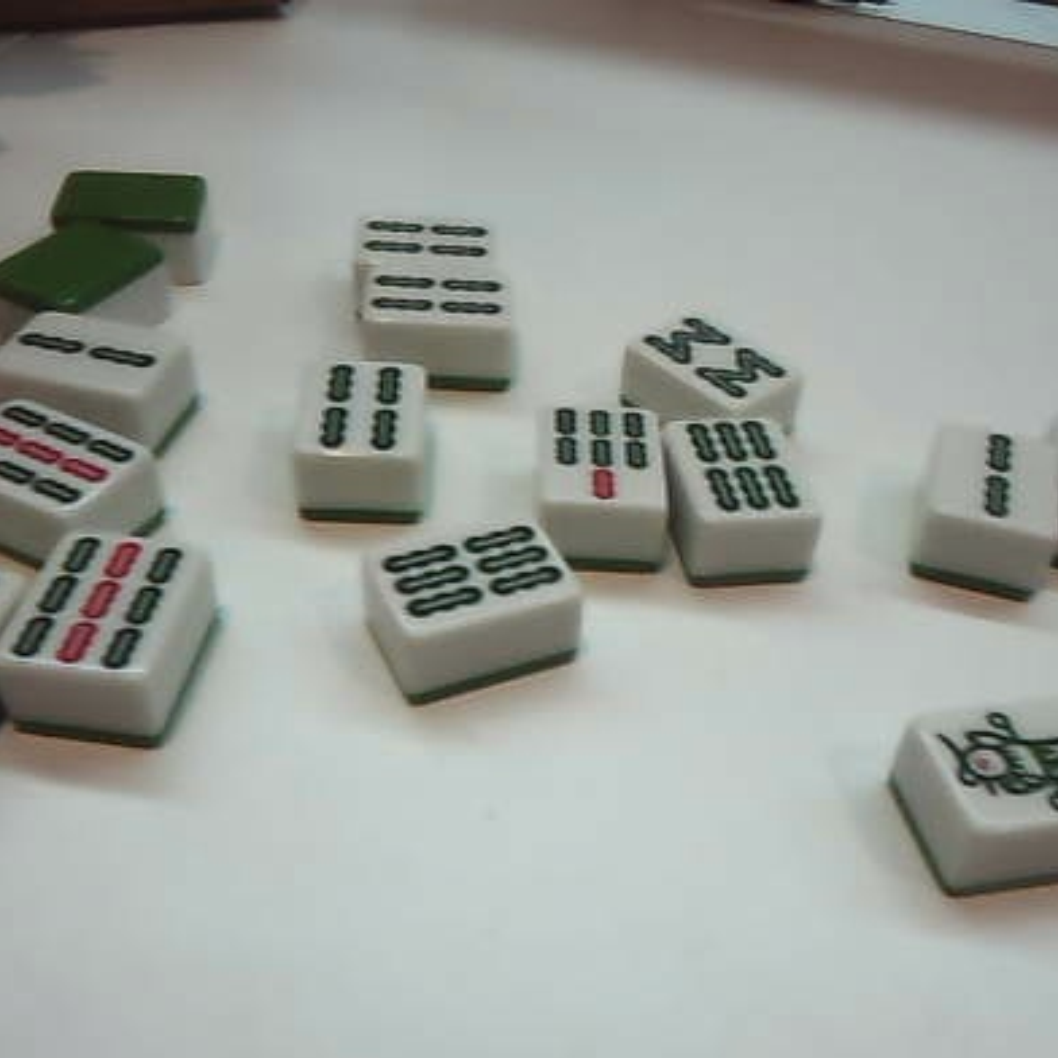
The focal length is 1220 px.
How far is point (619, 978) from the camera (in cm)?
23.4
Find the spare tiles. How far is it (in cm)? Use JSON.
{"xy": [470, 597], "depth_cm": 27.5}
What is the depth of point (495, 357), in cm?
36.6
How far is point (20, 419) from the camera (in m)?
0.313
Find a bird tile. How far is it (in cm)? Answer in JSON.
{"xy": [1026, 792], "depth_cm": 24.6}
